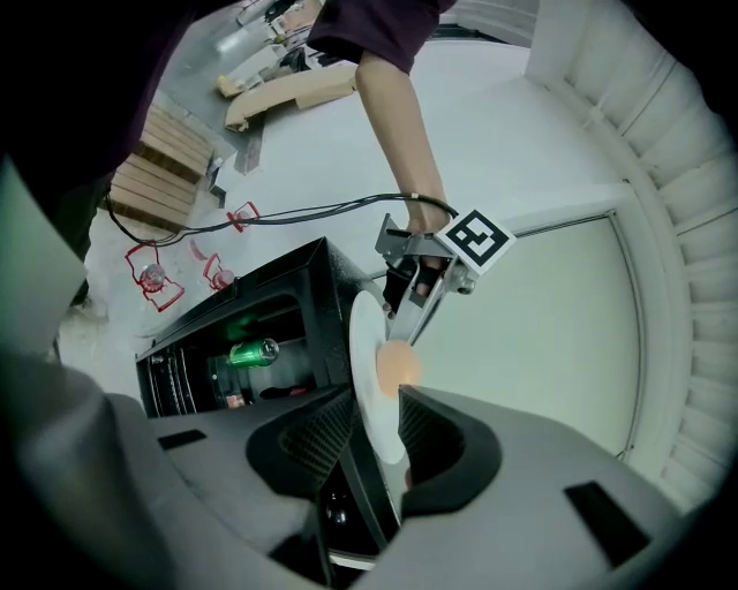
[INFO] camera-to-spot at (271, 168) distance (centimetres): 93.0
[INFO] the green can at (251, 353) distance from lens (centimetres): 32.8
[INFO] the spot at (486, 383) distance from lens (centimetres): 67.7
